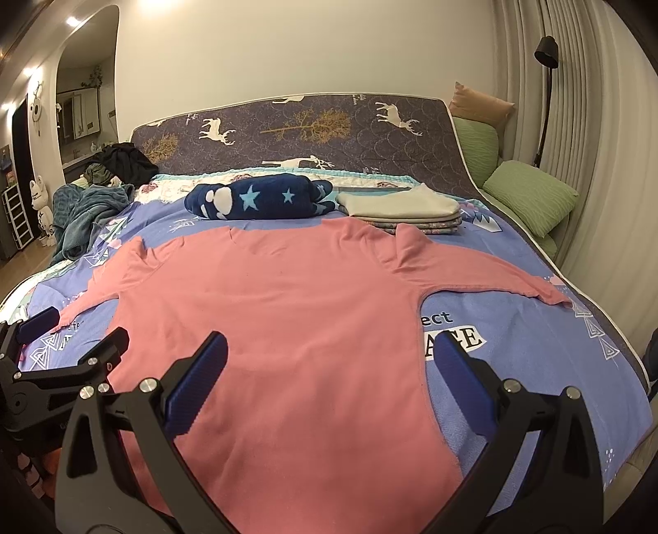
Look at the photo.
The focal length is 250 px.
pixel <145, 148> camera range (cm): 111.1
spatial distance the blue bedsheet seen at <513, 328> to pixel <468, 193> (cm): 92.1
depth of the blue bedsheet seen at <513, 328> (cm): 24.5
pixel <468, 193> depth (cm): 98.4
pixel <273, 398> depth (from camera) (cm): 18.4
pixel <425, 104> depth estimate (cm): 113.7
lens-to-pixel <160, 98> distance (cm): 112.5
